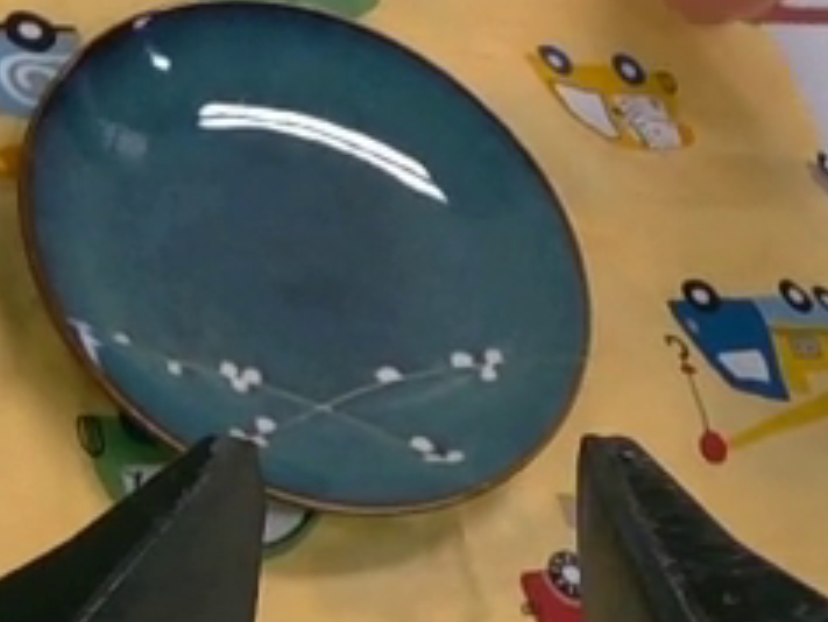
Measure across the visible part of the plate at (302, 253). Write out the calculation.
Actual size ≈ 21.1 cm
Edge pixels: (37, 123), (577, 386)
Size in the image = √((577 - 37)² + (386 - 123)²) = 601 px
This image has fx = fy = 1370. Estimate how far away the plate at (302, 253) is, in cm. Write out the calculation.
Depth = focal length · actual size / size in the image = 1370 · 21.1 / 601 = 48.1 cm
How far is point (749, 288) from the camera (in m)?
0.612
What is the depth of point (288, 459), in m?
0.439
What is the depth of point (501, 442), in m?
0.478
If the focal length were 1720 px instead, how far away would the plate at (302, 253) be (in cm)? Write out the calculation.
Depth = focal length · actual size / size in the image = 1720 · 21.1 / 601 = 60.4 cm
